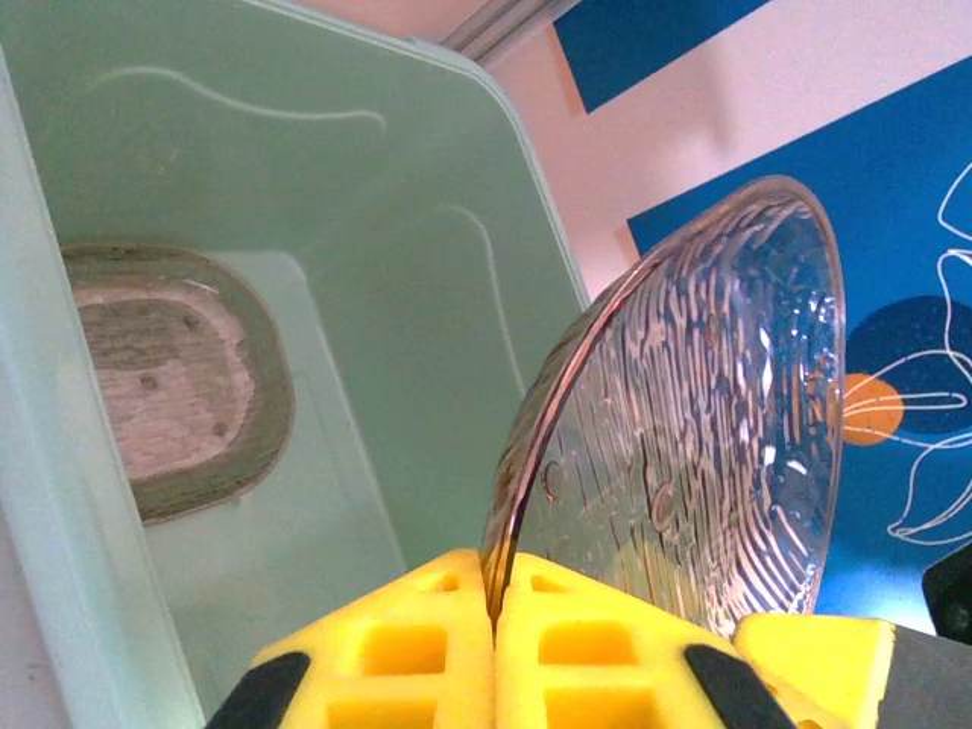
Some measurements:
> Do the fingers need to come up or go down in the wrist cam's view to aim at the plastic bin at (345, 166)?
up
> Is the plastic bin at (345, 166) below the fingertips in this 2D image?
no
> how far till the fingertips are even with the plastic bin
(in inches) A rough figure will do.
11
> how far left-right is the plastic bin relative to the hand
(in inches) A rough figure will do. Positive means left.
3
